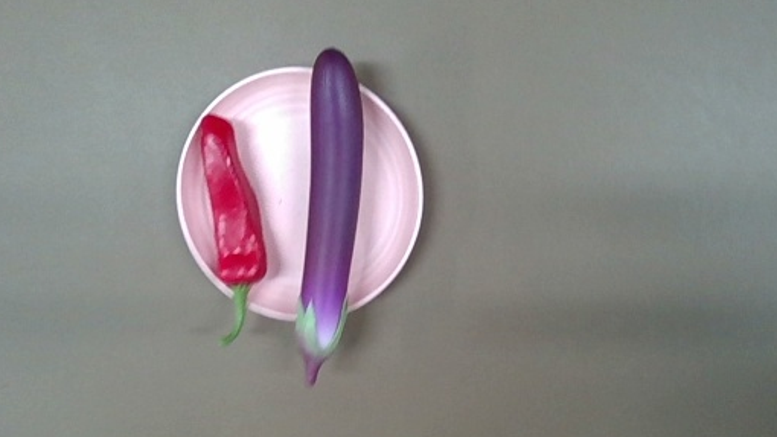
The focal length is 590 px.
<question>Does the purple eggplant seen at (335, 122) span less than 80 millimetres in width? (Y/N)</question>
<answer>Y.</answer>
<question>Assuming the pink plate seen at (268, 107) stays put, should the red chili pepper seen at (238, 229) be carried down or up in the picture to reach it?</question>
<answer>up</answer>
<question>Is the purple eggplant seen at (335, 122) down or up from the red chili pepper seen at (238, 229) as it appears in the image?</question>
<answer>up</answer>
